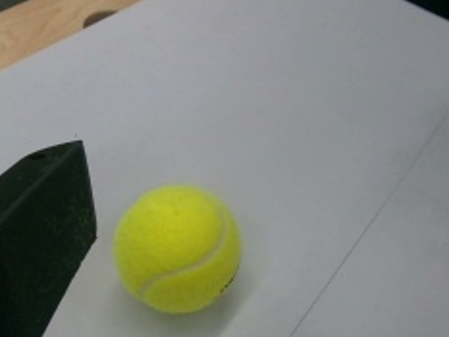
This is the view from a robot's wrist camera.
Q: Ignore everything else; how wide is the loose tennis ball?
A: About 0.062 metres across.
